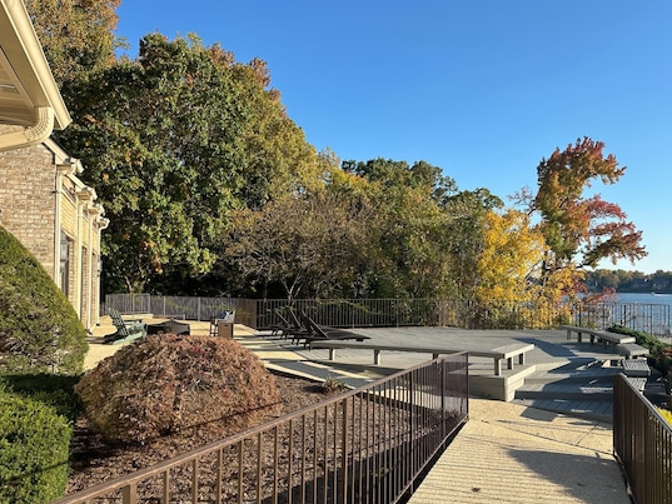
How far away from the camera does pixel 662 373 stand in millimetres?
10249

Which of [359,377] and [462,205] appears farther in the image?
[462,205]

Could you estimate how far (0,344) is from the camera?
6073mm

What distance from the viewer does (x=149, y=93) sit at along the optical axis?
21.8m

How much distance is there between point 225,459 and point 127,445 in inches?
40.1

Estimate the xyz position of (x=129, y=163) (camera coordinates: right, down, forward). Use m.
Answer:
(-8.27, -3.55, 21.08)

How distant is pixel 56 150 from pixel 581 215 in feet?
65.8

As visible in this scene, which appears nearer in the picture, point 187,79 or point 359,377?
point 359,377

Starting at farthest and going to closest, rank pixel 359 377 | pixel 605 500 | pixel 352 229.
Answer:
pixel 352 229 → pixel 359 377 → pixel 605 500

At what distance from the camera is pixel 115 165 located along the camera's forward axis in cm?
2060

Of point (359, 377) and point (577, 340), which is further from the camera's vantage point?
point (577, 340)

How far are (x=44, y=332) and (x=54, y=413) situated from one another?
7.68ft

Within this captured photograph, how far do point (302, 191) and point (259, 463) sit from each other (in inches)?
1067

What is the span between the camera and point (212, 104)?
2322 cm

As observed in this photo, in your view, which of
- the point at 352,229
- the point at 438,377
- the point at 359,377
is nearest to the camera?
the point at 438,377

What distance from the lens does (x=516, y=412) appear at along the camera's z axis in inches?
307

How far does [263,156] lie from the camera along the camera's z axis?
26390mm

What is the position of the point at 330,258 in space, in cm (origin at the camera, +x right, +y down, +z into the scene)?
(-21, 27, 2206)

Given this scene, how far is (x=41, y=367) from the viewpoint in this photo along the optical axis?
6188 millimetres

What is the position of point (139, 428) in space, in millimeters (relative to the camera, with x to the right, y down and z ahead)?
(-1784, 1604, 4703)

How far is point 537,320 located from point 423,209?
22.1 feet

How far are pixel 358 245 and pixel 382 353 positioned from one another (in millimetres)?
9878

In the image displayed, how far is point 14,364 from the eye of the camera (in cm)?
601
